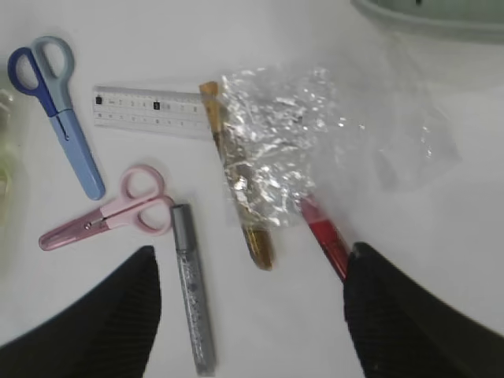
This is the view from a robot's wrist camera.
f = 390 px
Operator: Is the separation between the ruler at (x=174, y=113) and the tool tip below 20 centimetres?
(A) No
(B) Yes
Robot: B
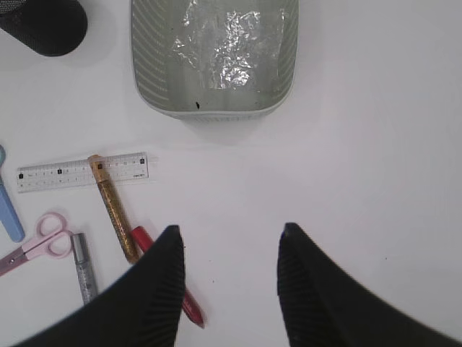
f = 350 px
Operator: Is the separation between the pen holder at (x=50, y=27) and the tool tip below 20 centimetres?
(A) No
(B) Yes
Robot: A
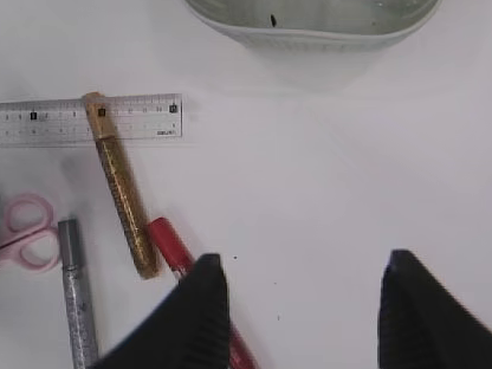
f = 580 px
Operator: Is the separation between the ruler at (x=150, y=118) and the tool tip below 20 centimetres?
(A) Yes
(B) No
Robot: B
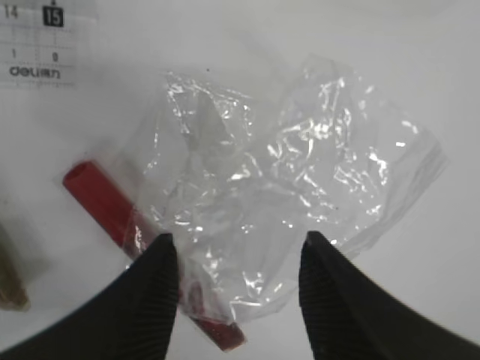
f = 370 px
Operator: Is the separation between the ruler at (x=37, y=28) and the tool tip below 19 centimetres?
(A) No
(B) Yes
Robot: B
